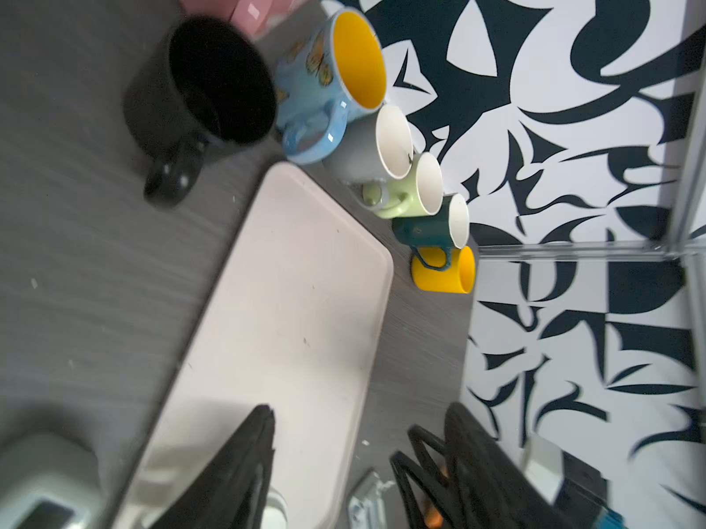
The correct sideways move for the gripper to line up with the mug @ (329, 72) is to the left.
The way the mug must go, vertically in the frame, to land at the handle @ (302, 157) is down.
To avoid the handle, the gripper should sidestep right.
